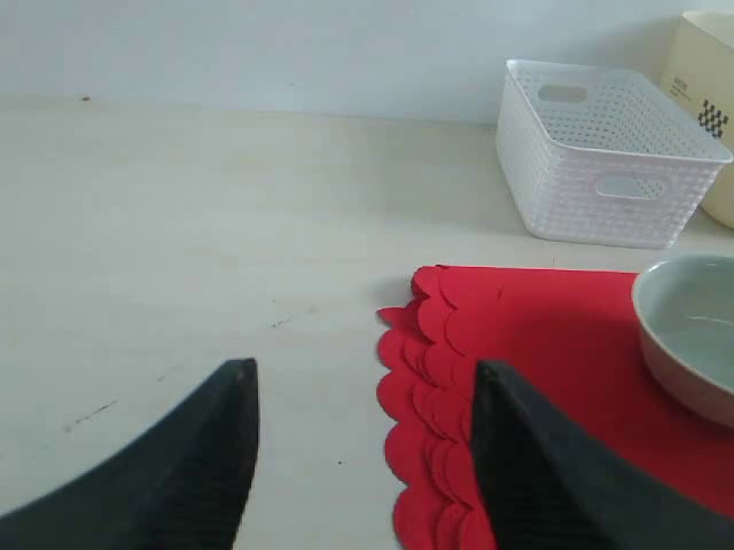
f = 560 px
forward TCP travel left to the bowl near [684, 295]	24.6 centimeters
the red cloth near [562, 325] offset left or right of the jaws	13.3 centimeters right
forward distance from the jaw tips along the gripper's axis to the red cloth	24.4 centimeters
required lateral move for the bowl	right
